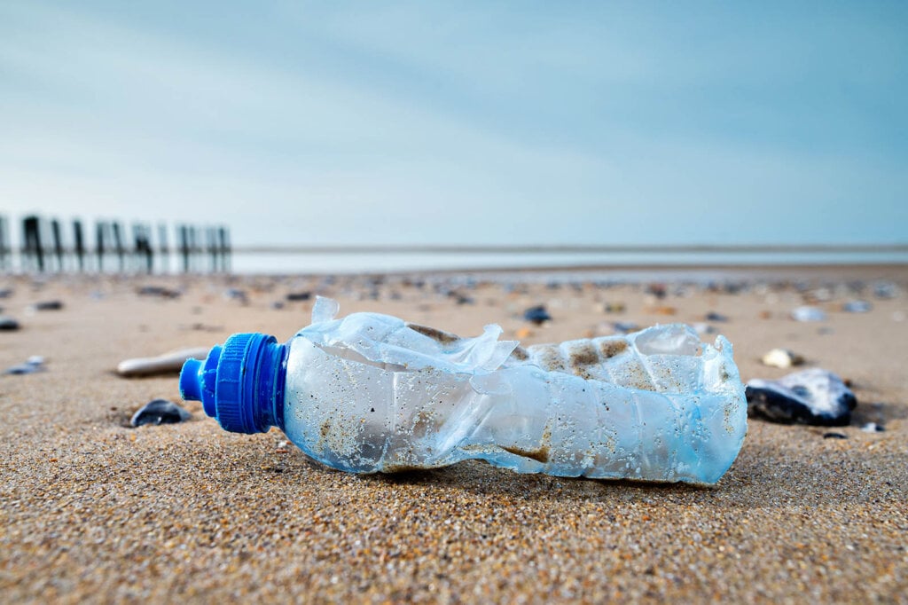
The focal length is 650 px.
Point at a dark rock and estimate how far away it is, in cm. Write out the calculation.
Pixel: (802, 399)
Edge pixels: (747, 396), (857, 401)
Span in pixels = √((857 − 747)² + (401 − 396)²) = 110 px
Real span ≈ 6.0 cm
Distance = focal length × real span ÷ span in pixels = 650 × 6.0 ÷ 110 = 35.5 cm
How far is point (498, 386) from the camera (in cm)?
24.5
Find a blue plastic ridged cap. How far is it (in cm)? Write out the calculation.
Pixel: (239, 382)
Edge pixels: (180, 386), (285, 380)
Span in pixels = √((285 − 180)² + (386 − 380)²) = 105 px
Real span ≈ 3.7 cm
Distance = focal length × real span ÷ span in pixels = 650 × 3.7 ÷ 105 = 22.9 cm
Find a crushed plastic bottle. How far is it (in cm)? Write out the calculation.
Pixel: (480, 397)
Edge pixels: (180, 379), (743, 415)
Span in pixels = √((743 − 180)² + (415 − 379)²) = 564 px
Real span ≈ 21.2 cm
Distance = focal length × real span ÷ span in pixels = 650 × 21.2 ÷ 564 = 24.4 cm
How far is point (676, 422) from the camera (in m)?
0.24
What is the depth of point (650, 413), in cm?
24.6
